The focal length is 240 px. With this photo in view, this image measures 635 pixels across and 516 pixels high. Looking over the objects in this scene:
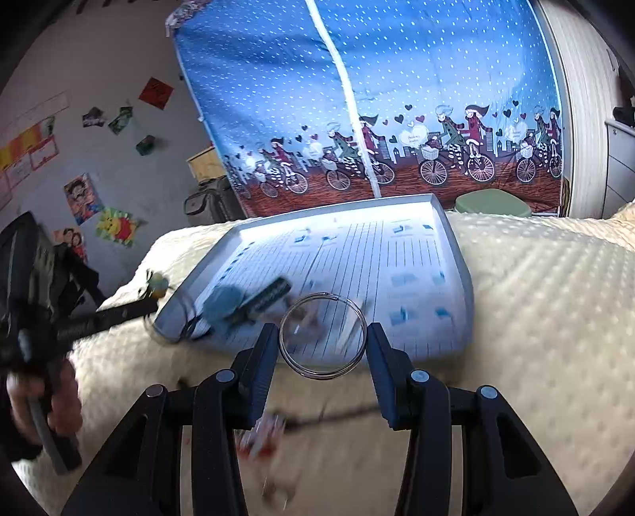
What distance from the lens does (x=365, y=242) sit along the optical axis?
0.312 meters

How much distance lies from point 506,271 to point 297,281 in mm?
236

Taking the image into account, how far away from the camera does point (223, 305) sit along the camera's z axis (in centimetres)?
23.5

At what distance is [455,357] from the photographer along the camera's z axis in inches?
6.02

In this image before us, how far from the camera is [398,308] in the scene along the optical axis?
0.705 ft

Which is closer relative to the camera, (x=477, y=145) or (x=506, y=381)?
(x=506, y=381)

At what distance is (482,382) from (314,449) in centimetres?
13.0

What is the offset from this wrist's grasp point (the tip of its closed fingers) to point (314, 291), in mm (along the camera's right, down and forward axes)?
(-6, -11, 140)

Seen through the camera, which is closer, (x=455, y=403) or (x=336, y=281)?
(x=455, y=403)

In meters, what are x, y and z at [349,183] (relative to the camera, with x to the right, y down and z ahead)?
(0.117, -0.324, 0.895)

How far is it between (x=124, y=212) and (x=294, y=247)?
6.801 ft

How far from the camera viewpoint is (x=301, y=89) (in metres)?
0.712

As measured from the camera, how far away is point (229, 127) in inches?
36.83

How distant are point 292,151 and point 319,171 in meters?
0.137

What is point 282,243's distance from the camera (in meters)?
0.373

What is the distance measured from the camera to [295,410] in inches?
6.60

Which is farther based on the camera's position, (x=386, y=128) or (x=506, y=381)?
(x=386, y=128)

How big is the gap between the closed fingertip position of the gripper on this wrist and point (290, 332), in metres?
0.017

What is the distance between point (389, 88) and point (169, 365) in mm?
866

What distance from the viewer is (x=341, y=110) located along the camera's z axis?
27.75 inches

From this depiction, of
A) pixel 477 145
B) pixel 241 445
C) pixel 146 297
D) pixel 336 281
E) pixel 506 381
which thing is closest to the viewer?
pixel 506 381

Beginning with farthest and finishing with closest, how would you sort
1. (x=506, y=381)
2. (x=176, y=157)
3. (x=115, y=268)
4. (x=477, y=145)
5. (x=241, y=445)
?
(x=176, y=157), (x=115, y=268), (x=477, y=145), (x=241, y=445), (x=506, y=381)

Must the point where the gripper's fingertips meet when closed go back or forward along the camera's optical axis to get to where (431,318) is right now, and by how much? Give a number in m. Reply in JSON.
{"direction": "forward", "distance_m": 0.064}

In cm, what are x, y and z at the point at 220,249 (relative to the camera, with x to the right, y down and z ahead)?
(-17.1, -3.2, 39.6)

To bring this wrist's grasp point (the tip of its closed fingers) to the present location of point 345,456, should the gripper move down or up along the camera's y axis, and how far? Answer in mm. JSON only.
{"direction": "down", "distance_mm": 92}

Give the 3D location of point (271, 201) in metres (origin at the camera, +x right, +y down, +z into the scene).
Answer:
(-0.233, -0.323, 1.140)

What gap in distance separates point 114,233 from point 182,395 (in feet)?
7.280
